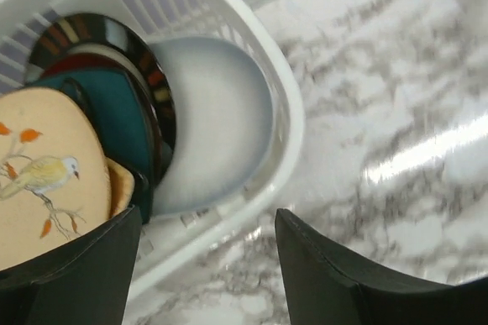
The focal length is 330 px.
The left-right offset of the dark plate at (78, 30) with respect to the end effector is six inches to the left.
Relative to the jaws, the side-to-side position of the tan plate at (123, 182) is three inches to the left.
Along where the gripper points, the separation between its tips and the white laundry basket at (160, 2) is eleven inches.
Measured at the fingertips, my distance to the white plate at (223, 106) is nine inches.
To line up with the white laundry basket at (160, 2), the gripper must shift left.
